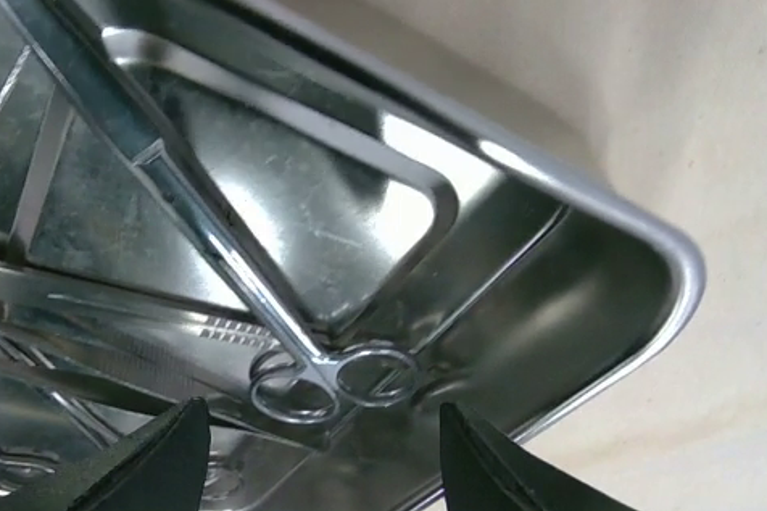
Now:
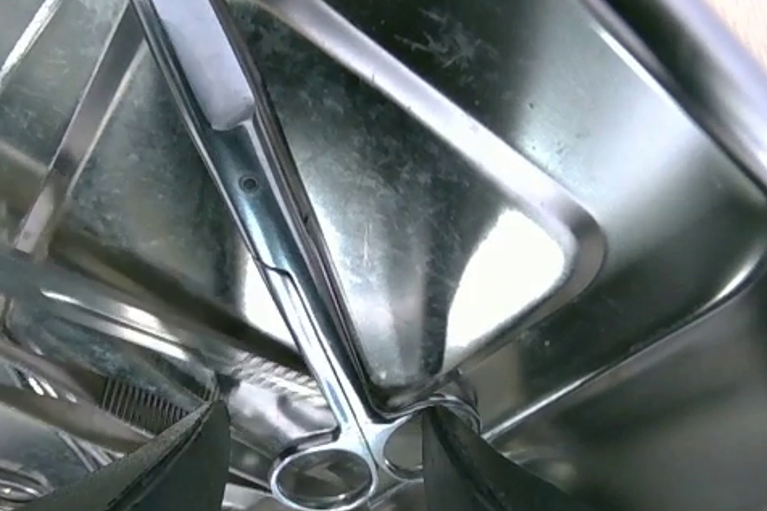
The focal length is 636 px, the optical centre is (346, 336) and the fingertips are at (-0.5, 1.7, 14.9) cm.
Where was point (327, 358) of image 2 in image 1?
[273, 312]
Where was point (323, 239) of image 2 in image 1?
[245, 225]
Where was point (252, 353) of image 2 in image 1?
[213, 316]
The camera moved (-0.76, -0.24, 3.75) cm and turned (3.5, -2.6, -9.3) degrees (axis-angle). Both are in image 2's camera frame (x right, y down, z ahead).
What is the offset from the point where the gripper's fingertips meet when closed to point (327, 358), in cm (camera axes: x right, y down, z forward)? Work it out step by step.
Match in image 1: (273, 312)
Lens distortion: small
Corrected for the turn = (273, 312) rotated by (-3.5, 2.6, 9.3) degrees = (304, 342)
Shift in x = 304 − 327 = -23 px
Pixels from centre = 304 − 346 = -42 px
Depth = (focal length × move right − pixels from centre × move ahead) ÷ shift = (636 × (-0.76) − (-42) × 3.75) ÷ (-23) = (-483.36 − (-157.5)) ÷ (-23) = -325.86 ÷ (-23) = 14.2 cm
Right of the camera = (x − centre x) × depth ÷ focal length = (327 − 346) × 14.2 ÷ 636 = -0.4 cm
Down from the camera = (y − centre y) × depth ÷ focal length = (358 − 336) × 14.2 ÷ 636 = 0.5 cm
Offset = (right, down, depth) − fingertips = (-0.4, 0.5, 14.2) − (-0.5, 1.7, 14.9) = (0.1, -1.2, -0.7) cm
Is that point where the fingertips would close? maybe
